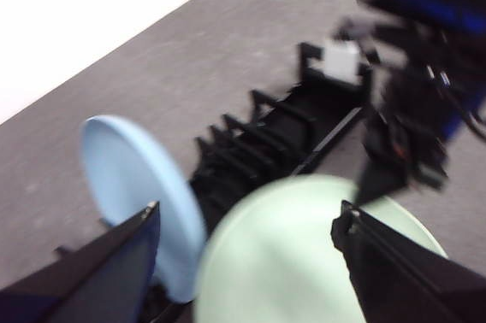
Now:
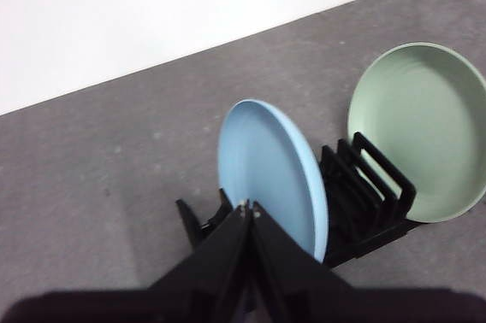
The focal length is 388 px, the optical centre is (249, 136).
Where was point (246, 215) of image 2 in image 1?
on the gripper
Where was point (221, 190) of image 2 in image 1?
[100, 219]
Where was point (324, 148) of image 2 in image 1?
[199, 139]
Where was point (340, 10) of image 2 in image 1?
[192, 4]
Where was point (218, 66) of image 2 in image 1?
[82, 94]
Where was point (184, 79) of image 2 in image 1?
[49, 119]
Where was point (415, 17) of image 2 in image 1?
out of view
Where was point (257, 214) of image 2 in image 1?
on the gripper
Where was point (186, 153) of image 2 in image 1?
[68, 195]
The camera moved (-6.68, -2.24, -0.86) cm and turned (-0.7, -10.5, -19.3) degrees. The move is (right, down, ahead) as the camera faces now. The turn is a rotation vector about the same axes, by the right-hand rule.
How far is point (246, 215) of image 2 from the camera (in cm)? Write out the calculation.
In image 1: it moves with the camera, so can't triangulate
Estimated depth ≈ 11.7 cm
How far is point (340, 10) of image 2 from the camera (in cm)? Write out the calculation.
In image 1: (192, 4)
Lens distortion: small
With the camera's turn undone = (192, 4) rotated by (0.7, 10.5, 19.3) degrees = (310, -1)
Shift in x = 310 − 340 = -30 px
Pixels from centre = 310 − 249 = 61 px
Depth = (focal length × move right − pixels from centre × move ahead) ÷ shift = (388 × (-6.68) − 61 × (-0.86)) ÷ (-30) = (-2591.84 − (-52.46)) ÷ (-30) = -2539.38 ÷ (-30) = 84.6 cm
